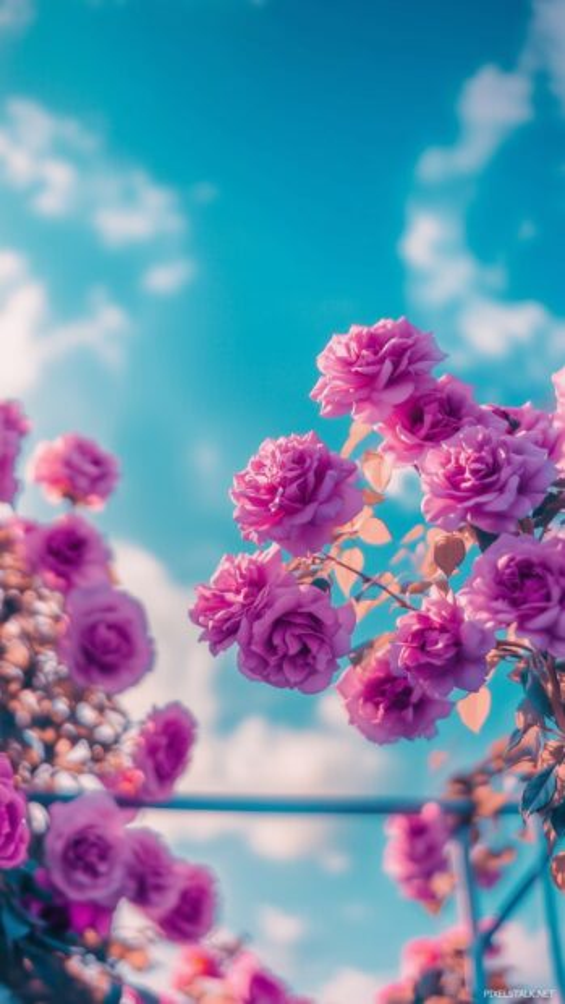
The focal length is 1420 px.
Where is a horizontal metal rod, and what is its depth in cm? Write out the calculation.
Position in the image: (285, 802)
Opposite edges: (28, 797), (514, 807)
Size in the image = sqrt((514 - 28)^2 + (807 - 797)^2) = 486 px
Actual size ≈ 45.1 cm
Depth = focal length * actual size / size in the image = 1420 * 45.1 / 486 = 131.8 cm
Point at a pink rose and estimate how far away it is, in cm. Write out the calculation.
Position in the image: (374, 370)
Opposite edges: (314, 399), (433, 340)
Size in the image = sqrt((433 - 314)^2 + (399 - 340)^2) = 133 px
Actual size ≈ 8.1 cm
Depth = focal length * actual size / size in the image = 1420 * 8.1 / 133 = 86.5 cm
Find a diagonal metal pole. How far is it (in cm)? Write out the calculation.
Position in the image: (470, 910)
Opposite edges: (463, 823), (480, 999)
Size in the image = sqrt((480 - 463)^2 + (999 - 823)^2) = 177 px
Actual size ≈ 17.4 cm
Depth = focal length * actual size / size in the image = 1420 * 17.4 / 177 = 139.6 cm
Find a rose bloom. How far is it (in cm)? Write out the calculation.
Position in the image: (484, 480)
Opposite edges: (423, 489), (554, 468)
Size in the image = sqrt((554 - 423)^2 + (489 - 468)^2) = 133 px
Actual size ≈ 7.6 cm
Depth = focal length * actual size / size in the image = 1420 * 7.6 / 133 = 81.1 cm
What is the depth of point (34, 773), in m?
1.319
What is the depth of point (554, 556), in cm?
78.6
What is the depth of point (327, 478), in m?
0.842
